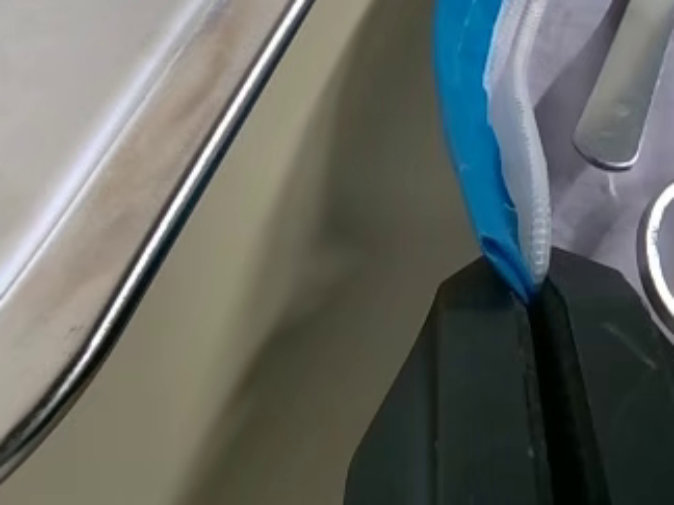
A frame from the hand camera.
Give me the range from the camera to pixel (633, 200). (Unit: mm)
106 millimetres
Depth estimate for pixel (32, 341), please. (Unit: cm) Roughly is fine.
9 centimetres
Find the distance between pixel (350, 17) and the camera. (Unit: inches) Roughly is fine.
5 inches
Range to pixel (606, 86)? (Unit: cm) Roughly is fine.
11 centimetres
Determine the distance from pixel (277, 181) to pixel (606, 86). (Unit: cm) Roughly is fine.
5 centimetres
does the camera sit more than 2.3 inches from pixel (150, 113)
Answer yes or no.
yes
